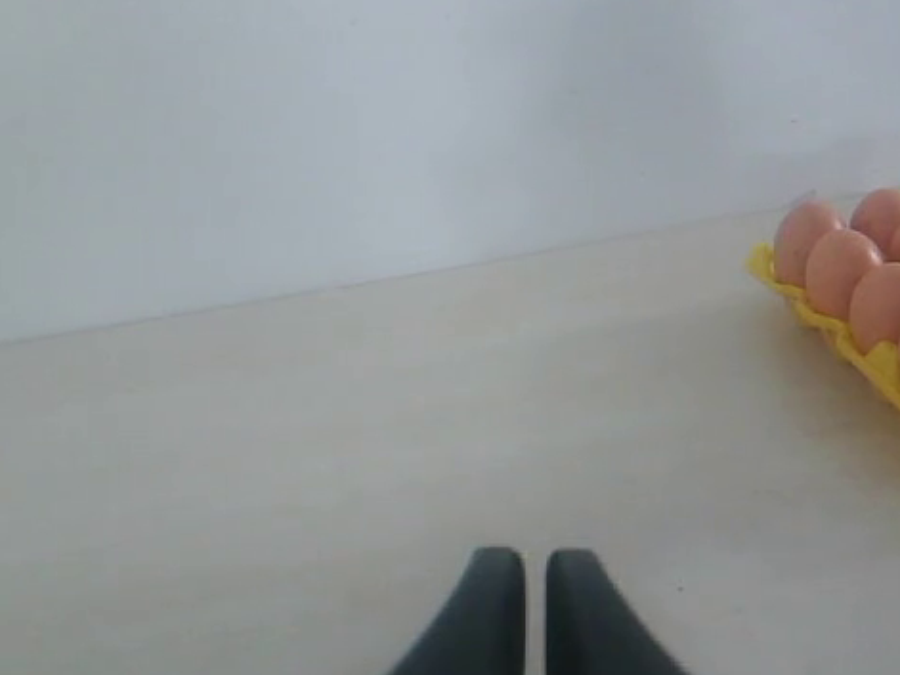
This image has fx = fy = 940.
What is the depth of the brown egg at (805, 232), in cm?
49.1
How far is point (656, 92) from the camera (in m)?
0.661
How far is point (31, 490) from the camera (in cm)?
50.2
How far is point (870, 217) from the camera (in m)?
0.517
